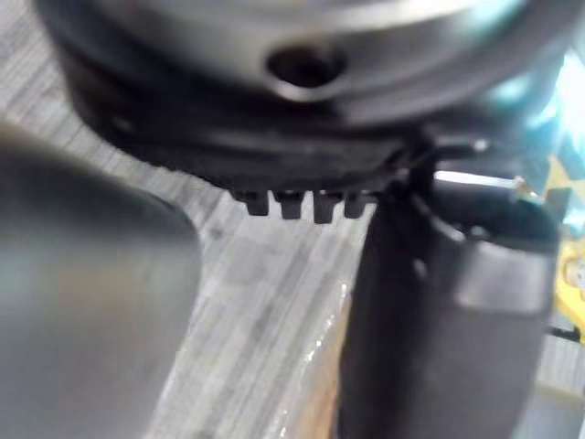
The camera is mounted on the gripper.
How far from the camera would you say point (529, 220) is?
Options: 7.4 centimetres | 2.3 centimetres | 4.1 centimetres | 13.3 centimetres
4.1 centimetres
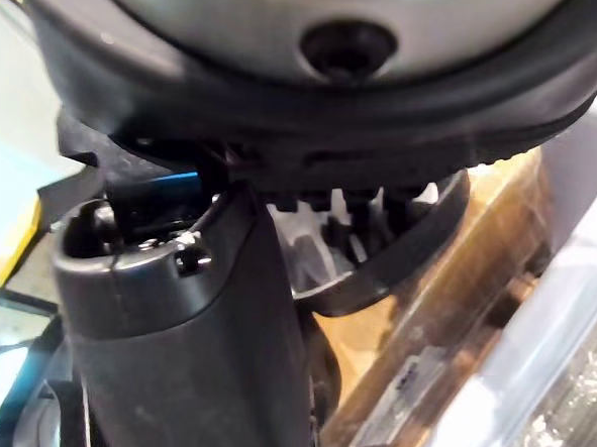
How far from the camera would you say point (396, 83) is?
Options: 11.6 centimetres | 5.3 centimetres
5.3 centimetres
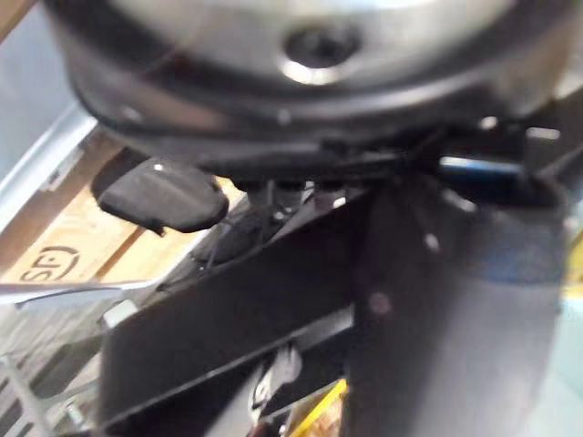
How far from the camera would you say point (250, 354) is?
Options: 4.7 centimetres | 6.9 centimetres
6.9 centimetres
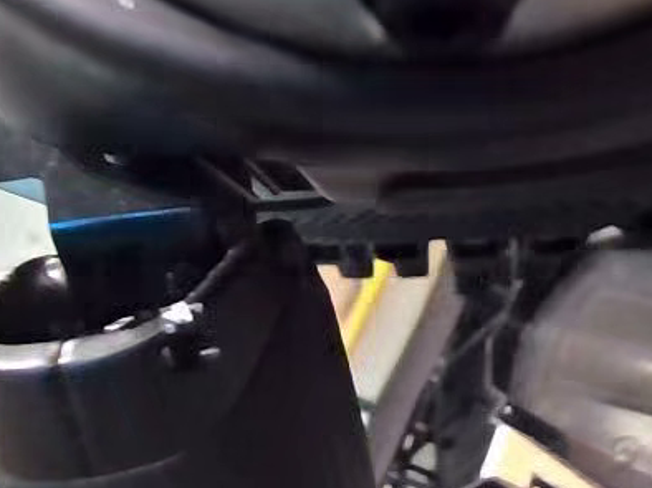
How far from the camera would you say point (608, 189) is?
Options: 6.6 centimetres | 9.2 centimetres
6.6 centimetres
